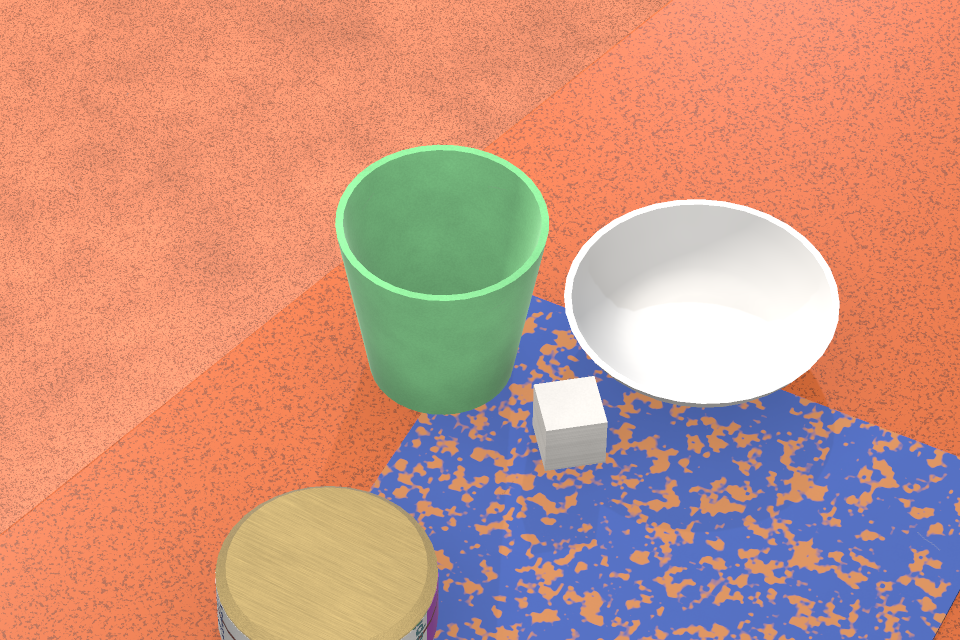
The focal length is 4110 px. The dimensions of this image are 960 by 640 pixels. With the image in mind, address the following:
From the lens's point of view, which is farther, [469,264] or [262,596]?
[469,264]

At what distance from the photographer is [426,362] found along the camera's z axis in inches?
64.18

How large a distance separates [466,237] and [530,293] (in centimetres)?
5.5

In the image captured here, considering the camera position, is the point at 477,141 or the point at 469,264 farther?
the point at 477,141

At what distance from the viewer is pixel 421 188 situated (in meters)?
1.657

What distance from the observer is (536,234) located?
64.17 inches

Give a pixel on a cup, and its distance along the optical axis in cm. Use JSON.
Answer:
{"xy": [441, 249], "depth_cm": 167.8}

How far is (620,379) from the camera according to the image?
164.1 cm

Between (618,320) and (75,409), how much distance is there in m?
1.208

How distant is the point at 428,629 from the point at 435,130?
4.876ft

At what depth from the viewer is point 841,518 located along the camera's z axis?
1.628 meters

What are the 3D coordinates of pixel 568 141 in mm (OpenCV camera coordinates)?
(38, -77, 1768)

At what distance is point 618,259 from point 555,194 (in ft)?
0.200

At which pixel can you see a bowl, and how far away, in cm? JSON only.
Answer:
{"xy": [701, 302], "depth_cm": 169.9}

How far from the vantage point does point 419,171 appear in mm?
1651

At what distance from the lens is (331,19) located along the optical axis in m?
3.108

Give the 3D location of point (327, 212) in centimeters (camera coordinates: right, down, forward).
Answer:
(-11.0, -7.8, 297.5)

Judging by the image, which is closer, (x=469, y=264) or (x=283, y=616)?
(x=283, y=616)

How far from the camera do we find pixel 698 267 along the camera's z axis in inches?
67.26
